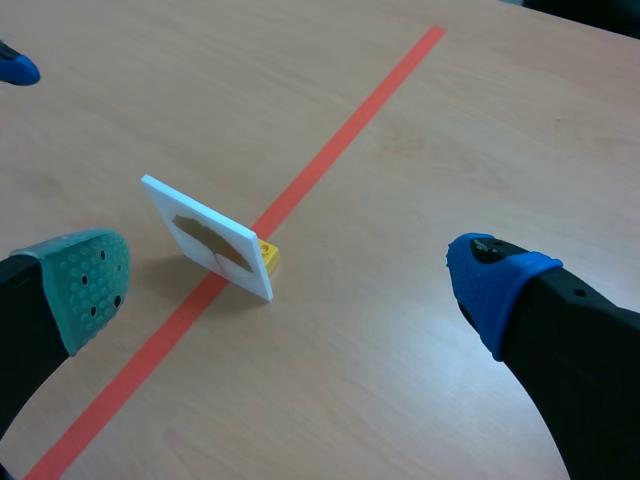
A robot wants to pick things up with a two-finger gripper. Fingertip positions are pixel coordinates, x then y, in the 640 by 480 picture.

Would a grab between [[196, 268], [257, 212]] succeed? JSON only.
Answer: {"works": true}

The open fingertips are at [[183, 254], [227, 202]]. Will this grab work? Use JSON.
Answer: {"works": true}

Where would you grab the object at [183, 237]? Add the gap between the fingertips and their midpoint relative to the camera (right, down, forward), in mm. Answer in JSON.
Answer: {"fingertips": [[184, 261], [233, 200]], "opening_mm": 56, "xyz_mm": [-81, -6, 273]}

